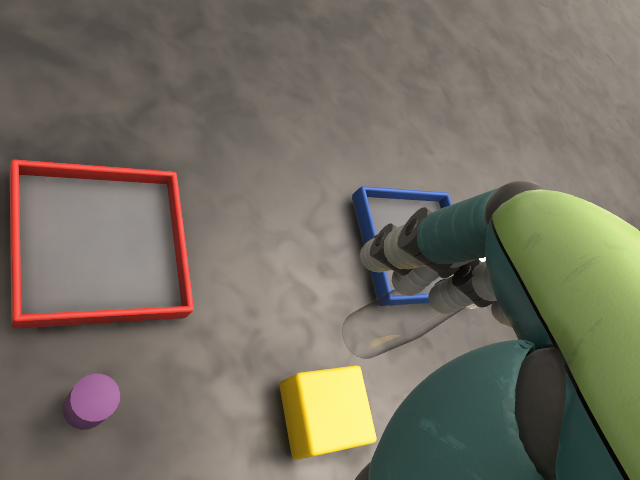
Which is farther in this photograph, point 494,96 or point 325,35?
point 494,96

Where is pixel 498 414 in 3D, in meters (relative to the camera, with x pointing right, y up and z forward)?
(0.029, -0.028, 0.092)

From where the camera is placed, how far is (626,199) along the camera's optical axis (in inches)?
27.57

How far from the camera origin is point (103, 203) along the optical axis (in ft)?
1.171

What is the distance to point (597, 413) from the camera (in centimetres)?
7.9

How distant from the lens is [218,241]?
0.394 meters

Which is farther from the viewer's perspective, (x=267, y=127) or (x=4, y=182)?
(x=267, y=127)

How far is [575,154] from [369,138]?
31.5 cm

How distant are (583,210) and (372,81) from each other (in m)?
0.457

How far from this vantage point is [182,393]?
1.114 feet

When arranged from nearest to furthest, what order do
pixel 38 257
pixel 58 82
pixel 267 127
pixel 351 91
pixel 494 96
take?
1. pixel 38 257
2. pixel 58 82
3. pixel 267 127
4. pixel 351 91
5. pixel 494 96

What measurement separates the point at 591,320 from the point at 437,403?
1.16 inches

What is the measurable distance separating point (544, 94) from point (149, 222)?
0.545 meters

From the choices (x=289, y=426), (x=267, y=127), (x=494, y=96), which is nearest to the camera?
(x=289, y=426)

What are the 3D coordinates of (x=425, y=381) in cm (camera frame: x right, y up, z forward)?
(2.0, -2.7, 10.8)

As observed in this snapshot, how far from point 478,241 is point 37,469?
0.261 meters

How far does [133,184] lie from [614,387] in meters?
0.341

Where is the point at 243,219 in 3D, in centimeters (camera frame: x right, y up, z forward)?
(-5.6, 1.5, 41.1)

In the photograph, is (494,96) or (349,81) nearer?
(349,81)

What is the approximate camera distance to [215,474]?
330 mm

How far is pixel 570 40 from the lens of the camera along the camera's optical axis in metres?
0.807

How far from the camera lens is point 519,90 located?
2.230ft

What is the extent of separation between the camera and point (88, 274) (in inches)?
13.17
